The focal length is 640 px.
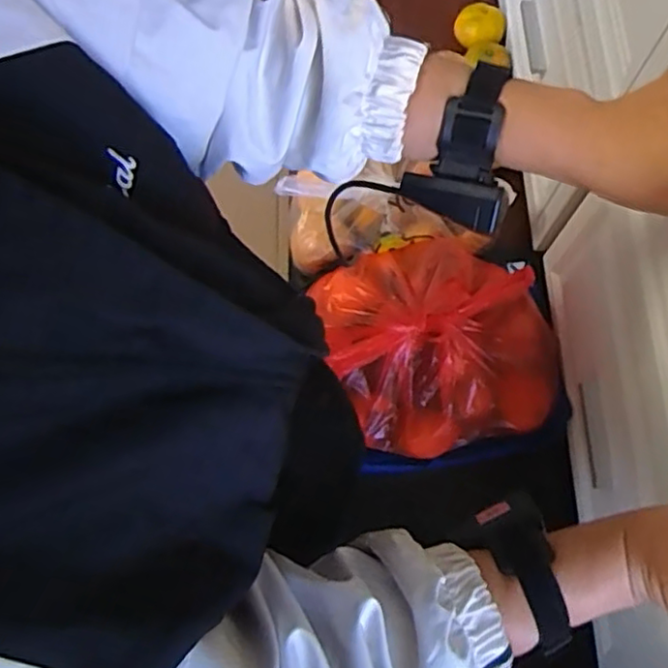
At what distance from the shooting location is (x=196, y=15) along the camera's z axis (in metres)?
0.339

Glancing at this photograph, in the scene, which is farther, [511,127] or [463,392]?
[463,392]

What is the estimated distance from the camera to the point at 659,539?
14.47 inches

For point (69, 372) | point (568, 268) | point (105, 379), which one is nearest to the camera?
point (69, 372)

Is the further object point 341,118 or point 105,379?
point 341,118

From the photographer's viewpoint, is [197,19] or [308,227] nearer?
[197,19]

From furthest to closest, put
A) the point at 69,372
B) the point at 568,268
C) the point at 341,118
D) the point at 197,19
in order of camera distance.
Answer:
the point at 568,268, the point at 341,118, the point at 197,19, the point at 69,372

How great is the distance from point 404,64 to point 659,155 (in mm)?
158

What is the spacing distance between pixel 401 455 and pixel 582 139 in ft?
1.394

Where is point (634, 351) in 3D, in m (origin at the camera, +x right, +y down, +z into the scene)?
(0.268, 0.016, 0.572)

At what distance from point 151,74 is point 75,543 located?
23.0 cm

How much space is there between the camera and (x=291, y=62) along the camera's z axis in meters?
0.376

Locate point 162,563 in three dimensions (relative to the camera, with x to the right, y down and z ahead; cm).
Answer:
(-7.5, 10.0, 28.0)

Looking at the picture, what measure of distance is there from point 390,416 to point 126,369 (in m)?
0.477

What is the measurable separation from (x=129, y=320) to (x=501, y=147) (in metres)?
0.265

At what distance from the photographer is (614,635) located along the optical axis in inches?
24.16

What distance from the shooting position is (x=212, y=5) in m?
0.344

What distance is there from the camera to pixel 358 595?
0.351 meters

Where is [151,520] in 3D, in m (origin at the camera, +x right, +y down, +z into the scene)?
(-0.077, 0.079, 0.271)

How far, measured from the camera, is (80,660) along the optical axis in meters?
0.218

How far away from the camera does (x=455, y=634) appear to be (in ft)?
1.192

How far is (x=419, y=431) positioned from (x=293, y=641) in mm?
364

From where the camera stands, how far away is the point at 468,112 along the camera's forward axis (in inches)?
15.30
